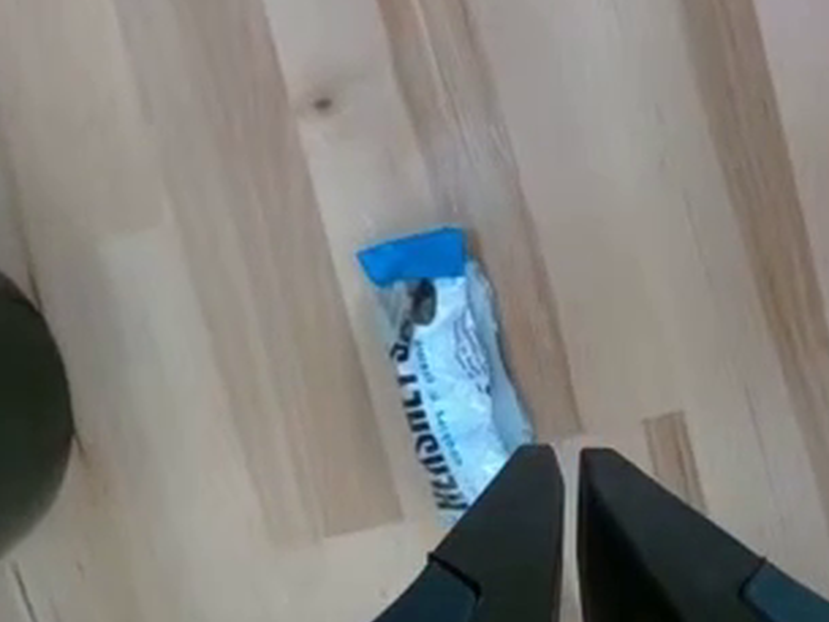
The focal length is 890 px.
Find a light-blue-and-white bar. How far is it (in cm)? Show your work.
Pixel: (449, 395)
Edges: (401, 387), (500, 357)
Span in the image = sqrt((500 - 401)^2 + (387 - 357)^2) = 103 px
Physical span: about 2.8 cm
Distance from the camera = focal length * physical span / span in the image = 890 * 2.8 / 103 = 24.2 cm
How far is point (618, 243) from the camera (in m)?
0.247
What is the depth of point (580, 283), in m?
0.250
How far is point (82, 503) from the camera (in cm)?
27.6
